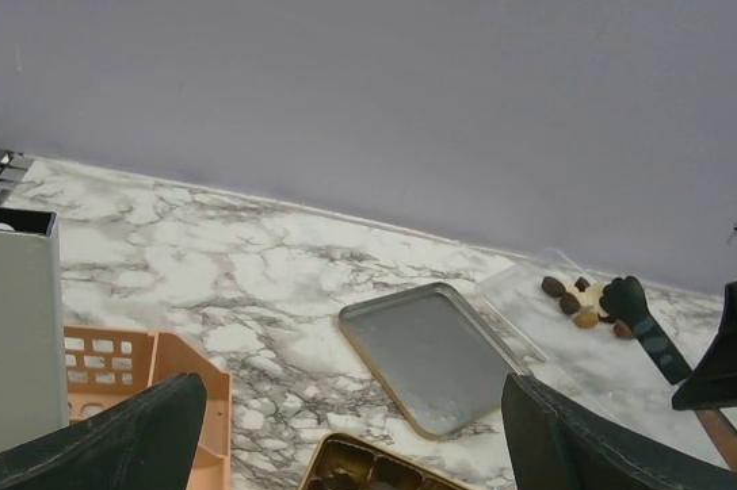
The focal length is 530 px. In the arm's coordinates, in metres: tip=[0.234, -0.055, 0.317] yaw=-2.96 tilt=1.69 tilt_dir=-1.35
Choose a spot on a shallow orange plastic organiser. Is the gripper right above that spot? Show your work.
Shallow orange plastic organiser: pixel (110, 362)
Where the gripper would land: below the image
Error right in the image ≈ -0.139 m
Error up in the image ≈ 0.194 m
Image right, in the arm's axes = (cos(yaw), sin(yaw)) = (cos(-2.96), sin(-2.96)) = (-0.984, -0.181)
Image up, in the arm's axes = (-sin(yaw), cos(yaw)) = (0.181, -0.984)
Move = error right × image right + error up × image up = -0.139 × (-0.984, -0.181) + 0.194 × (0.181, -0.984) = (0.172, -0.166) m
New position = tip + move = (0.234, -0.055) + (0.172, -0.166) = (0.406, -0.221) m
Length of the move = √(0.172² + (-0.166)²) = 0.239 m
Lined up (within 0.02 m)? 0.239 ≥ 0.02, so no
